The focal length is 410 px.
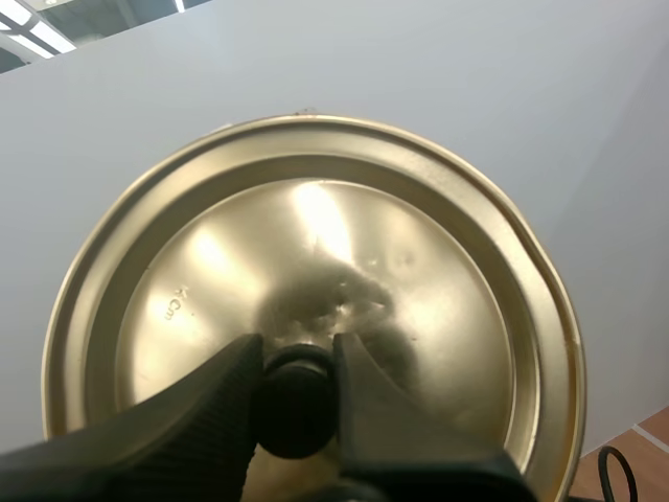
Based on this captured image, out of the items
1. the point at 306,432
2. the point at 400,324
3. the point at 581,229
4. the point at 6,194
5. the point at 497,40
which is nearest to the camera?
the point at 306,432

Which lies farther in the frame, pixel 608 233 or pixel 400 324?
pixel 608 233

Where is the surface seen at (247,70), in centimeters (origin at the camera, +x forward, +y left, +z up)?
(42.1, 9.9, 18.7)

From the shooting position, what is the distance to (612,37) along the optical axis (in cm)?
51.2

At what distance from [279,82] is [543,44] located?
1.070 ft

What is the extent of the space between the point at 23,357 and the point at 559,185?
667 millimetres

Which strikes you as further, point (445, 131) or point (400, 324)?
point (445, 131)

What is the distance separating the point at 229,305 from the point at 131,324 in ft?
0.122

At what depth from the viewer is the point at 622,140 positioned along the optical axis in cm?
54.9

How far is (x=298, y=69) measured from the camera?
1.418 ft

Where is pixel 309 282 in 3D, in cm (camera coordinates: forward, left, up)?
(14.3, 1.1, -1.2)

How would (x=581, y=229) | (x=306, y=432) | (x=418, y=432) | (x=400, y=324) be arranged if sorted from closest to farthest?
(x=418, y=432) → (x=306, y=432) → (x=400, y=324) → (x=581, y=229)

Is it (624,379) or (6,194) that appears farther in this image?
(624,379)

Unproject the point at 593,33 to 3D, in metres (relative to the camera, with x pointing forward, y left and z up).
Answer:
(0.505, -0.315, 0.271)

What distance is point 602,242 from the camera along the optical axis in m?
0.578

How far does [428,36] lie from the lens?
0.457 m

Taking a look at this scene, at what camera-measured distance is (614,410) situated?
65.7 cm

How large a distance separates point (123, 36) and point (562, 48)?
0.500m

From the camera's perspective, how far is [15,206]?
15.70 inches

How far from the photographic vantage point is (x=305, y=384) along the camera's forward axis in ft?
0.365

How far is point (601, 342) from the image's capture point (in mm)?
618

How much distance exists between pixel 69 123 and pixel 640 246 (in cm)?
74.7

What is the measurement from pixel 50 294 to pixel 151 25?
0.291 m
